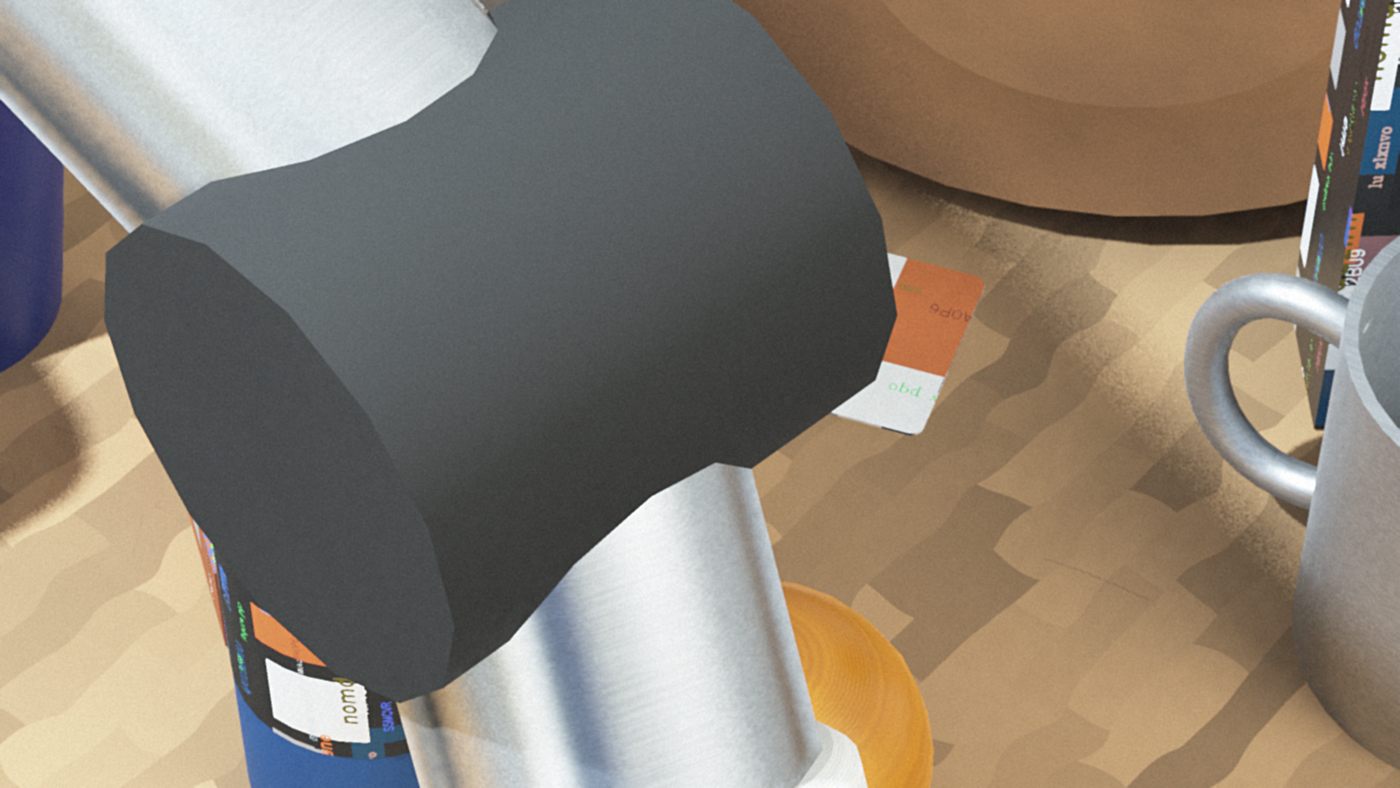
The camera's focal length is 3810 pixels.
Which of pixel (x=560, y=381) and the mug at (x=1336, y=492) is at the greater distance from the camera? the mug at (x=1336, y=492)
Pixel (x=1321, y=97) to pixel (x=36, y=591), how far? 0.341m
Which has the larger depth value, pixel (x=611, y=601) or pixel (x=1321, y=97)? pixel (x=1321, y=97)
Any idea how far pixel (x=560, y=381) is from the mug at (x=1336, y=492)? 0.350m
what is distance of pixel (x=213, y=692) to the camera 0.840m
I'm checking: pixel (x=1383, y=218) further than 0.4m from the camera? yes
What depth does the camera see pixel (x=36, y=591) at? 0.859m
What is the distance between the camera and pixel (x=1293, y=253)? 0.929m
